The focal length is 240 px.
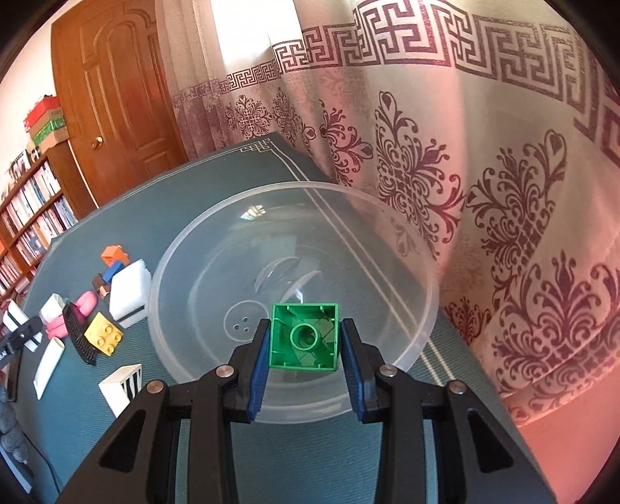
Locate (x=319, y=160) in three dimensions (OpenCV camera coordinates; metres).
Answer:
(0.019, -0.151, 0.319)

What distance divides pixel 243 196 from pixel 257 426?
0.693 feet

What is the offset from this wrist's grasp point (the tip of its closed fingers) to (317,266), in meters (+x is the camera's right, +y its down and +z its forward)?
(0.008, -0.036, 0.078)

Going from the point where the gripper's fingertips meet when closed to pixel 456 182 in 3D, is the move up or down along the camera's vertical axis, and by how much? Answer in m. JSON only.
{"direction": "up", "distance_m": 0.089}

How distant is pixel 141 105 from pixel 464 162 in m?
1.471

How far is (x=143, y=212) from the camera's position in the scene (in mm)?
357

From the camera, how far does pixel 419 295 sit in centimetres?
15.2

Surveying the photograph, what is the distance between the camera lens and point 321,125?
0.285m

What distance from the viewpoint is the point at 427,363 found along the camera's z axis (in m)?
0.145

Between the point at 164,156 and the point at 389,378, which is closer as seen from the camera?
the point at 389,378

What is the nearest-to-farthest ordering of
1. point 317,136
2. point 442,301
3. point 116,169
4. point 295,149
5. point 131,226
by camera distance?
1. point 442,301
2. point 317,136
3. point 131,226
4. point 295,149
5. point 116,169

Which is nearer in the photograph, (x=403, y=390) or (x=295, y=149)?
(x=403, y=390)

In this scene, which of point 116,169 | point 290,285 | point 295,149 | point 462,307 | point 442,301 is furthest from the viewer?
point 116,169

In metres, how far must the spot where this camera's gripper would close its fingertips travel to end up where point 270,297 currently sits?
0.068

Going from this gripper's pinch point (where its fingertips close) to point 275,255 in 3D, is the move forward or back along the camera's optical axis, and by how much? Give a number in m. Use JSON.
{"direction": "forward", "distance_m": 0.092}

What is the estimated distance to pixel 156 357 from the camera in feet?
0.552

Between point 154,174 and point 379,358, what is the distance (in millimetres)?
1491

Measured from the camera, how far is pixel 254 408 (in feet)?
0.224

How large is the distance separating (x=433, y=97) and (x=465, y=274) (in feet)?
0.560

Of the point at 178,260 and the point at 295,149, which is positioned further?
the point at 295,149

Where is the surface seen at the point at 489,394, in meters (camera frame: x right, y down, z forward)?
(0.134, 0.095, 0.116)

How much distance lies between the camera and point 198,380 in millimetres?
70

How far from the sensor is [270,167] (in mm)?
378

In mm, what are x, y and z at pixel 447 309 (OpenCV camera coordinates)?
(165, 51, 242)

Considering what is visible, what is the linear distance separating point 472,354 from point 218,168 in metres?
0.491

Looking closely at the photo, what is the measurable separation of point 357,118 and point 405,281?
0.549 ft

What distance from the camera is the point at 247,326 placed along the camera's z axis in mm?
173
